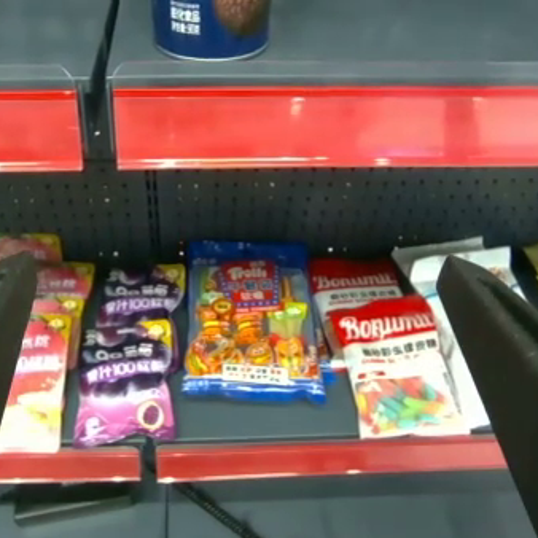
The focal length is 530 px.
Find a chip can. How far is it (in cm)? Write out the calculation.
Position in the image: (210, 31)
Edge pixels: (155, 30), (268, 30)
Size in the image = 268 - 155 = 113 px
Real size ≈ 6.0 cm
Depth = focal length · real size / size in the image = 530 · 6.0 / 113 = 28.1 cm
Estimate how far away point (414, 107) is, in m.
0.262
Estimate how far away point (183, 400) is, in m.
0.593
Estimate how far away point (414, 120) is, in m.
0.264
